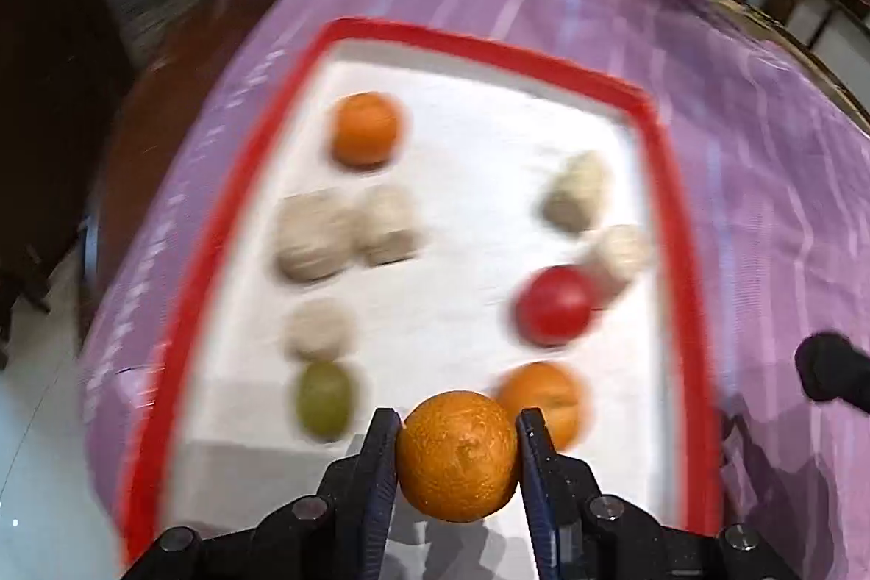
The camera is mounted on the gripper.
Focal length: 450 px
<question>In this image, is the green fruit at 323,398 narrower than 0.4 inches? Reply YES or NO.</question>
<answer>NO</answer>
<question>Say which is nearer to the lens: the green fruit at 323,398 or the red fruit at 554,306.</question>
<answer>green fruit</answer>
